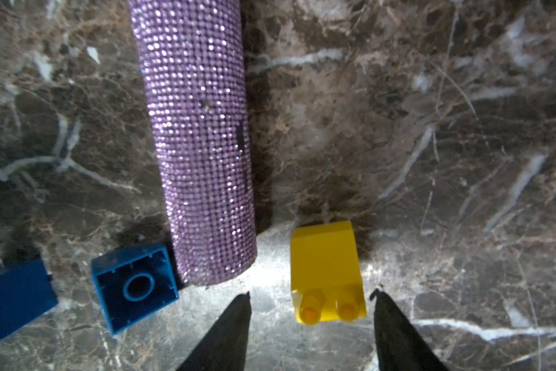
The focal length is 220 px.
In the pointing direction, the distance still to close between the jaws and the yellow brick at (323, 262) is 14mm.
